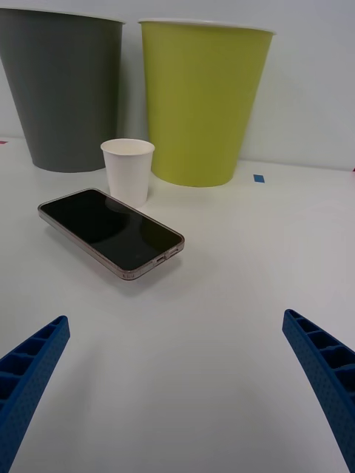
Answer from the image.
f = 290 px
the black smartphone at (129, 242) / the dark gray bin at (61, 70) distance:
31 cm.
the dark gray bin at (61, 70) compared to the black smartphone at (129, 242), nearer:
The black smartphone.
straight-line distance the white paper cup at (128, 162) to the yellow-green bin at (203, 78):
16 cm.
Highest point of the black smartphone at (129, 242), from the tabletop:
4 cm.
